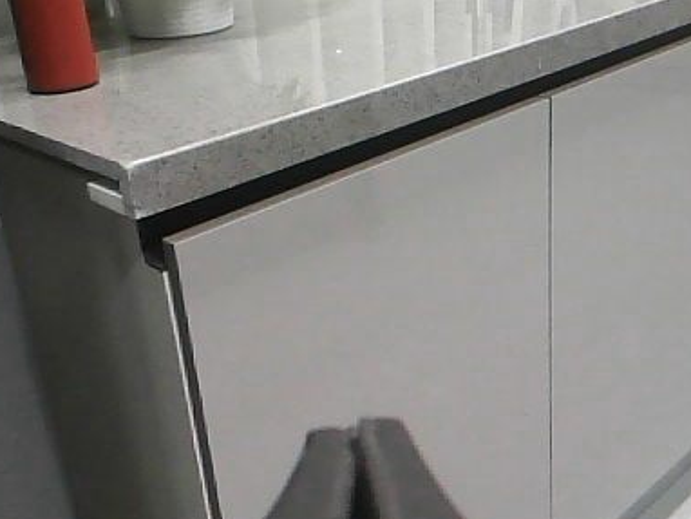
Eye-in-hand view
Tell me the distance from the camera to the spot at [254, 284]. Roughly 29.2 in
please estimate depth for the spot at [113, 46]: Roughly 41.9 in
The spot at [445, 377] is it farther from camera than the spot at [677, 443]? No
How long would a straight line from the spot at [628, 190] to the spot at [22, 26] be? Roughly 29.2 in
